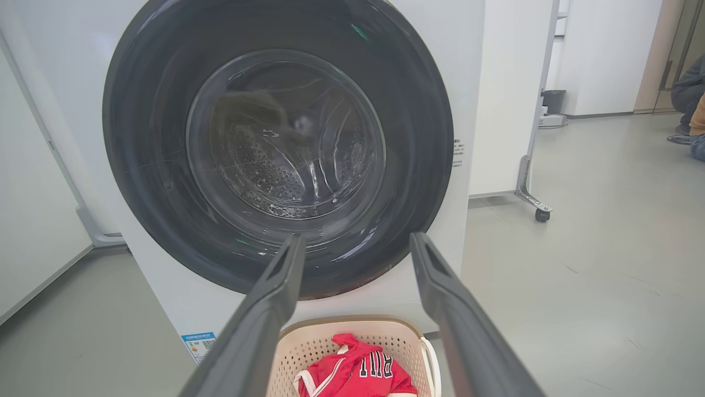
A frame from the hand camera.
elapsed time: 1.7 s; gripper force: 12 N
Check whether the distance from the camera to the point at <506, 166> exceeds 3 m. Answer: Nope.
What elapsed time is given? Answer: 1.7 s
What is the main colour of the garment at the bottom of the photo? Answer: Red
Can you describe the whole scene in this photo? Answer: A gripper with two dark fingers points toward a white front-loading washing machine with a round, dark-rimmed door. A perforated laundry container holding a piece of clothing sits on the floor in front of it. The room has a smooth grey floor, a white panel on a wheeled stand, and part of a person at the far right edge.
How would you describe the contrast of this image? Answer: Low and slightly hazy
Measure the point at <138, 289> to the basket located at <308, 342>, straight line. Use a full sentence. Answer: The Euclidean distance from the point at <138, 289> to the basket located at <308, 342> measures 0.584 m.
